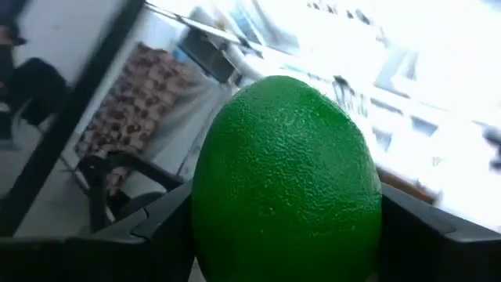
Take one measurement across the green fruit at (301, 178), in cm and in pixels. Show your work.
Actual size ≈ 5.9 cm
Endpoints: (193, 178), (378, 178)
Size in the image = 378 − 193 = 185 px
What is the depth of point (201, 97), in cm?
233.1
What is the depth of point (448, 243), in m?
0.057
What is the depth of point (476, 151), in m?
2.143
